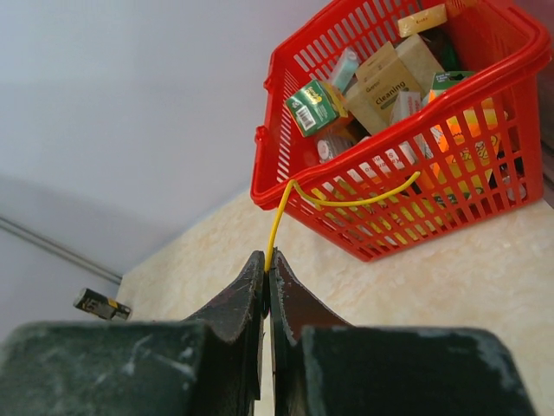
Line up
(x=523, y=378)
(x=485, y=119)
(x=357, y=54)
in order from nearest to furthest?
(x=485, y=119)
(x=523, y=378)
(x=357, y=54)

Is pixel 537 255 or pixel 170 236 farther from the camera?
pixel 170 236

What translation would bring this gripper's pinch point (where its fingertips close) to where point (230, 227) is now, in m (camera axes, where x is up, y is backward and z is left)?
(-0.023, -0.746, 0.118)

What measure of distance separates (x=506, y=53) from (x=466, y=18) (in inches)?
5.27

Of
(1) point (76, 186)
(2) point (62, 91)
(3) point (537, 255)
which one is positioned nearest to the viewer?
(3) point (537, 255)

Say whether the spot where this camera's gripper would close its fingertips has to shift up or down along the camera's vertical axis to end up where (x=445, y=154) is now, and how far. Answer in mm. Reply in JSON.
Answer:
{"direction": "up", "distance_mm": 79}

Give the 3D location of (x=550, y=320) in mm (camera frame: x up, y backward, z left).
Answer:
(-116, -355, -290)

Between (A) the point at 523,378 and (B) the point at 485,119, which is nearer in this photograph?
(B) the point at 485,119

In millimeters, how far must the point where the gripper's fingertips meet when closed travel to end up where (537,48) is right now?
276

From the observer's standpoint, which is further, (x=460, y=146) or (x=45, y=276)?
(x=45, y=276)

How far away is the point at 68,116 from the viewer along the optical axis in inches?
31.35

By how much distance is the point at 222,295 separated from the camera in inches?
3.73

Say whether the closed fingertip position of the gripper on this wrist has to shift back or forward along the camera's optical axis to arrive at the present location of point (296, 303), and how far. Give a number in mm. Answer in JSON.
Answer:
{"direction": "back", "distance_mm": 61}

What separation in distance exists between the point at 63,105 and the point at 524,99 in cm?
87.3

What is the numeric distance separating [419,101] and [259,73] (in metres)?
0.396

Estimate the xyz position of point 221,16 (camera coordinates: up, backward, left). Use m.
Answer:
(0.387, -0.669, 0.111)

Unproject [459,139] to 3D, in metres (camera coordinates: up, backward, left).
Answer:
(0.075, -0.350, -0.190)

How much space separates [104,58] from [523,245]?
0.821 metres

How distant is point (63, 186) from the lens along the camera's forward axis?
93.4cm

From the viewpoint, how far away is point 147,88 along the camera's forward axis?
762mm

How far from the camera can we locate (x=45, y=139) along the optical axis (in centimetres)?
83.4

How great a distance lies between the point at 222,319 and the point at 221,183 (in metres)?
0.893

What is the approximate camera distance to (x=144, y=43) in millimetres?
697

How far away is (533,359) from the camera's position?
347 millimetres

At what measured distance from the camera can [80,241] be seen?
108.3 centimetres

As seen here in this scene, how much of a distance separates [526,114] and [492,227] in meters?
0.182

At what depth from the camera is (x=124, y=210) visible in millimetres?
1003
